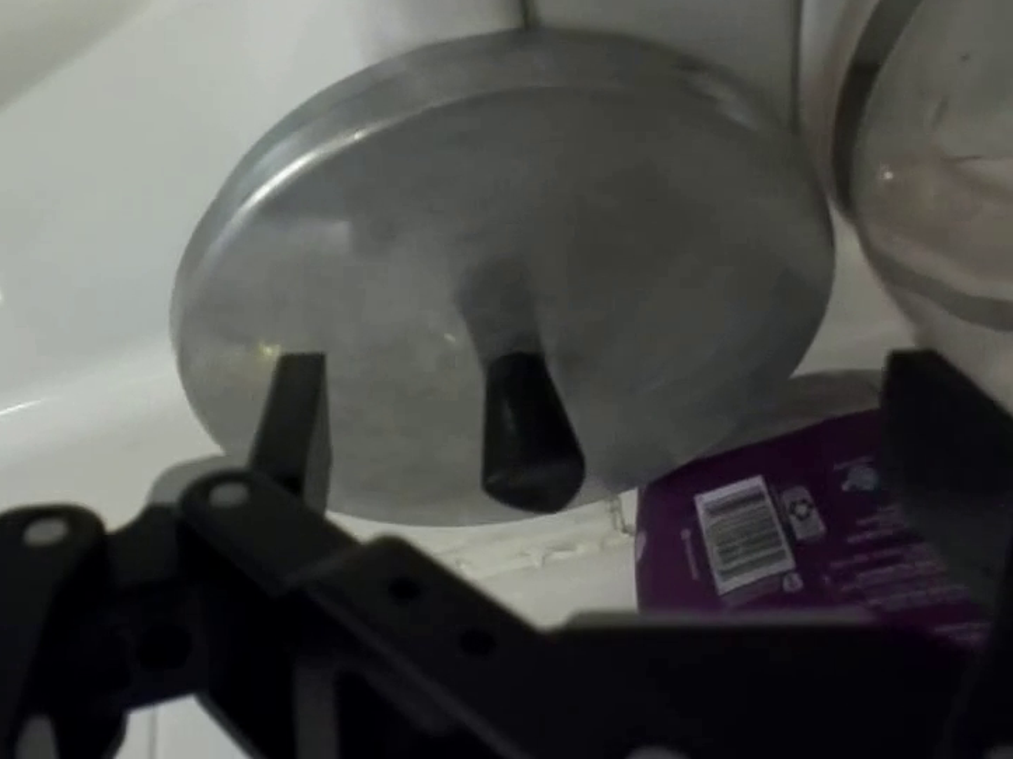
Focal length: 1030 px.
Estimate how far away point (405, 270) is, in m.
0.21
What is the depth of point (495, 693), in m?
0.08
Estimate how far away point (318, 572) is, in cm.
9.4
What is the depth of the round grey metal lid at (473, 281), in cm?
22.3
